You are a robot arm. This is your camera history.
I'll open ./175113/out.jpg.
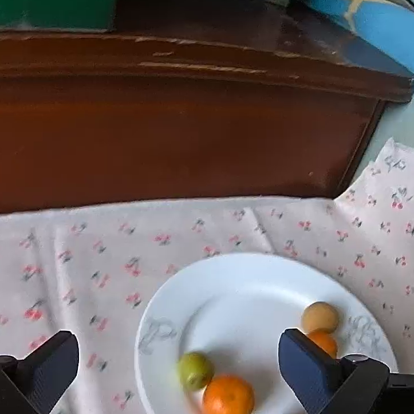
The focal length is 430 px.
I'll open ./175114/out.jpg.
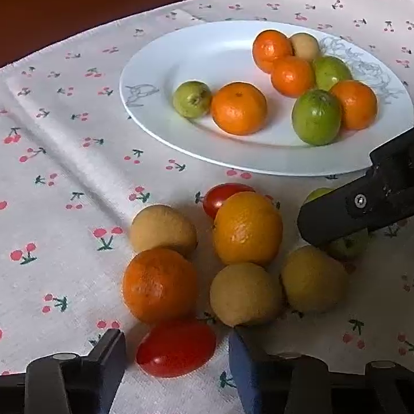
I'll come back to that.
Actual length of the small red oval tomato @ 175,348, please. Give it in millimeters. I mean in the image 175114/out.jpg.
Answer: It's 32 millimeters long.
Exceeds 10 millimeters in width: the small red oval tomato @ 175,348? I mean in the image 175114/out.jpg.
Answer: yes
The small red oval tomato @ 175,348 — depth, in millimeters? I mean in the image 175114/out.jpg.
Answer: Somewhere near 151 millimeters.
